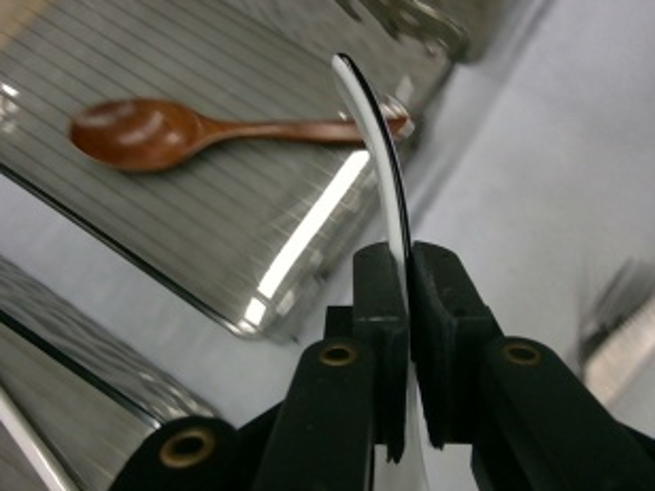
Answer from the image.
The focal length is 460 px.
is point (71, 279) further away than 30 cm from cam
Answer yes or no. no
Give me the range from the camera to the wooden spoon near (200, 128). Round it. Somewhere near 25 cm.
How far into the scene is point (534, 117), counting from the camera? Round it. It's about 26 cm away.
Report the point-to-point distance between the wooden spoon near (200, 128) and point (434, 37). Round it. Looks like 15 cm.
Estimate the distance that separates point (71, 279) and point (534, 117). Round it. The distance is about 27 cm.
What's the camera's distance to point (58, 151)? Round it. That's 27 cm.
What's the distance to point (434, 37) from the camera position? Round it. 27 cm or so.
